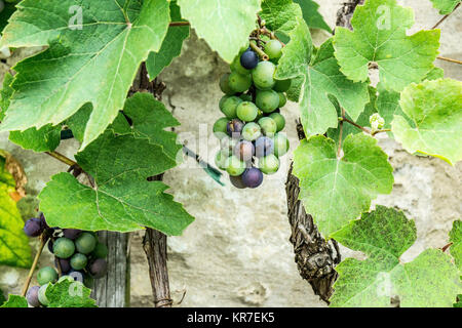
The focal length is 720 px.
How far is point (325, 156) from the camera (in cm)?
52.5
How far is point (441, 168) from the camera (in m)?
0.703
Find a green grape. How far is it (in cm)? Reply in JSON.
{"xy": [264, 75], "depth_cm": 51.0}
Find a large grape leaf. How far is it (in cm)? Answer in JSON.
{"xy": [121, 178], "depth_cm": 55.1}
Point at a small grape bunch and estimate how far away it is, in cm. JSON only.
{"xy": [252, 117], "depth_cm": 51.9}
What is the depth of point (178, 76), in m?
0.721
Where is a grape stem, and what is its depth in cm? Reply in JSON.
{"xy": [35, 262], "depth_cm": 58.7}
